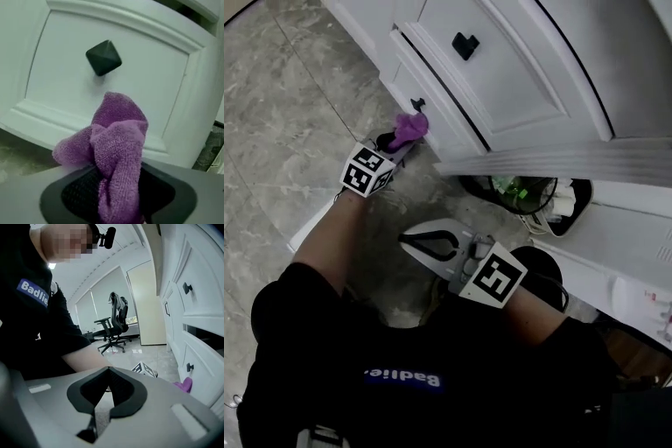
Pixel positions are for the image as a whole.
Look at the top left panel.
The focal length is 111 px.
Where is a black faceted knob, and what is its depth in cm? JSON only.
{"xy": [102, 57], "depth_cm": 10.8}
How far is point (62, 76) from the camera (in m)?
0.127
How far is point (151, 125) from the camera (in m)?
0.148
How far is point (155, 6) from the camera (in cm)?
11.0
